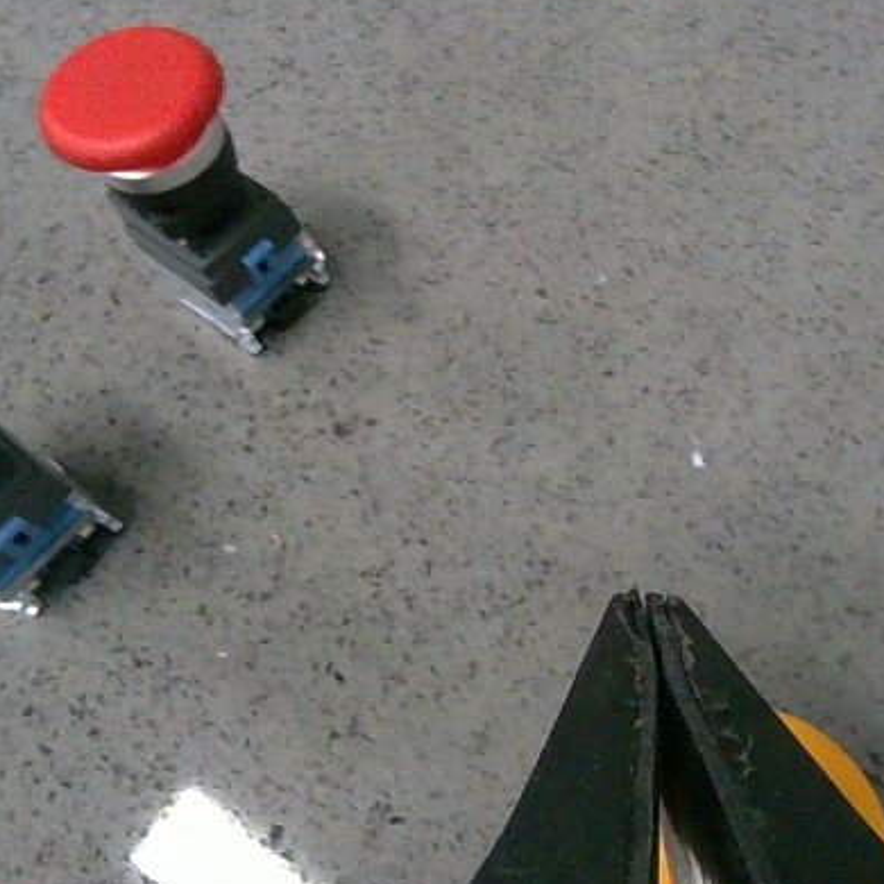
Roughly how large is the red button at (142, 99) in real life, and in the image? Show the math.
True size ≈ 3.7 cm
Edges: (39, 99), (218, 99)
Apparent size = 218 − 39 = 179 px
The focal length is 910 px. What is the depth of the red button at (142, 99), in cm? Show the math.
Distance = focal length × true size ÷ apparent size = 910 × 3.7 ÷ 179 = 18.8 cm
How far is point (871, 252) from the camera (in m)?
0.25
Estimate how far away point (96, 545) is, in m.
0.22
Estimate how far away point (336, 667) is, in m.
0.21
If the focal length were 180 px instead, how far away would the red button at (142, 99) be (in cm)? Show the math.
Distance = focal length × true size ÷ apparent size = 180 × 3.7 ÷ 179 = 3.7 cm
